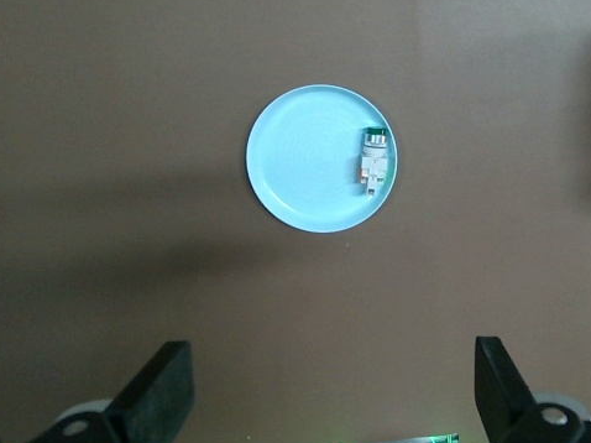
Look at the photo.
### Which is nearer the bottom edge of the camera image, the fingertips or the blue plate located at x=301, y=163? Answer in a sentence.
The fingertips are closer to the bottom edge than the blue plate located at x=301, y=163.

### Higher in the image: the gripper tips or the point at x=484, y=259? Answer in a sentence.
In the image, the point at x=484, y=259 appears higher than the gripper tips.

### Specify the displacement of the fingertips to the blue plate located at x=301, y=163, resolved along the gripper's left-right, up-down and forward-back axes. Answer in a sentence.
Reaching the blue plate means the fingers travel 7.1 cm left, 3.0 cm up and 43.7 cm forward.

